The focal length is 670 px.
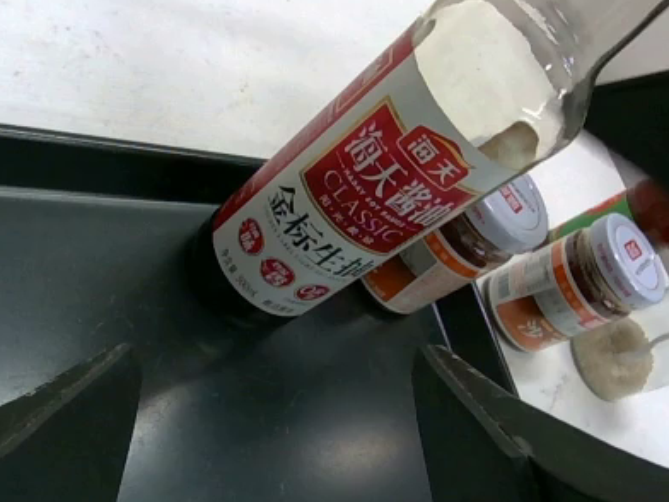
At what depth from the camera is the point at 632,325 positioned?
48.4 centimetres

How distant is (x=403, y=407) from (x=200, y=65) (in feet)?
0.74

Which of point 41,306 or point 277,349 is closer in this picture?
point 41,306

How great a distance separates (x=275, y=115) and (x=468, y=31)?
0.21 m

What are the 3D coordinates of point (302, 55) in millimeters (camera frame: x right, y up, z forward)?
(-22, 132, 458)

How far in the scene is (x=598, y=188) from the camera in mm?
693

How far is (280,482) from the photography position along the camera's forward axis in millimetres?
291

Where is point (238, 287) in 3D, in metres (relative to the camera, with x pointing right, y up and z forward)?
(-0.043, -0.017, 0.297)

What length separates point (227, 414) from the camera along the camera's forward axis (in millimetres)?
289

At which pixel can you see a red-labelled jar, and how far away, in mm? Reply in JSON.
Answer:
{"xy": [593, 280], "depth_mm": 409}

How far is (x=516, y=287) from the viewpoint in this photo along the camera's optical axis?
446 millimetres

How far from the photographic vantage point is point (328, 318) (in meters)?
0.36

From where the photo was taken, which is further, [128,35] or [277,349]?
[128,35]

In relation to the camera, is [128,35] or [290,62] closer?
[128,35]

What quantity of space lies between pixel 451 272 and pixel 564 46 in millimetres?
165

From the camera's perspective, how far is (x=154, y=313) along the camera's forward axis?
0.949ft

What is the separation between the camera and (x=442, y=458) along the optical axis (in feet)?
0.40
